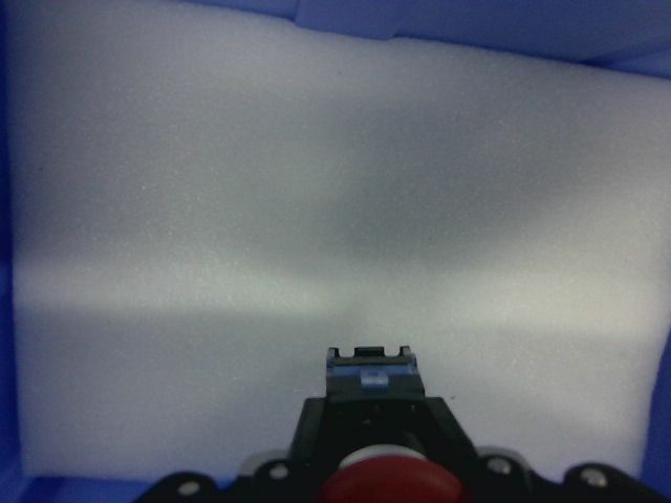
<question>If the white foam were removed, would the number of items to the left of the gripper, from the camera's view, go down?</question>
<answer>yes</answer>
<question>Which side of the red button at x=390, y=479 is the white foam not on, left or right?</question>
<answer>right</answer>
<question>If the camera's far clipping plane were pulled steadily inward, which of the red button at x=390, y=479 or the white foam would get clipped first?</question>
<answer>the white foam</answer>
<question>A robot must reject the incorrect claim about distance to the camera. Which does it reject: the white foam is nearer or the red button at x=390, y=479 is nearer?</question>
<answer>the white foam is nearer</answer>
